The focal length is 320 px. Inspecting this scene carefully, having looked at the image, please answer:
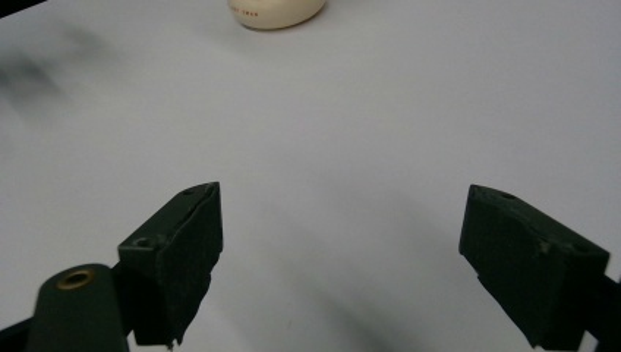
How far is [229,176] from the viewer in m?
0.20

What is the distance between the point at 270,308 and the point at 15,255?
0.17 metres

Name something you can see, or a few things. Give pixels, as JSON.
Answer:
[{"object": "holder", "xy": [276, 13]}]

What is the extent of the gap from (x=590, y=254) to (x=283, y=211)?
0.14 meters

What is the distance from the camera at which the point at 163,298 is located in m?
0.07

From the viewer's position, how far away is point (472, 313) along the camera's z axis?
5.27 inches

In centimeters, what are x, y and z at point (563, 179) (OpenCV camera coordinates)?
(13.3, 0.2, 16.6)

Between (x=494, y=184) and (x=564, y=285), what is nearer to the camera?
(x=564, y=285)

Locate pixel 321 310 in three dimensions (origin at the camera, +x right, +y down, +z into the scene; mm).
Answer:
(5, 61, 144)

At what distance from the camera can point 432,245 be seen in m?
0.15

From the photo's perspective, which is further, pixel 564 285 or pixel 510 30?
pixel 510 30

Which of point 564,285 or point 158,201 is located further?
point 158,201

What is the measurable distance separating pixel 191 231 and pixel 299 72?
213 mm

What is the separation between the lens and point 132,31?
36.6 centimetres

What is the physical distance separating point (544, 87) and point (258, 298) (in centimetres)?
22.4

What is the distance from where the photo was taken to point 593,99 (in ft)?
0.65

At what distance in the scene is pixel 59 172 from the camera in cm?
23.2

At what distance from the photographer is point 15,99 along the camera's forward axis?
12.08 inches
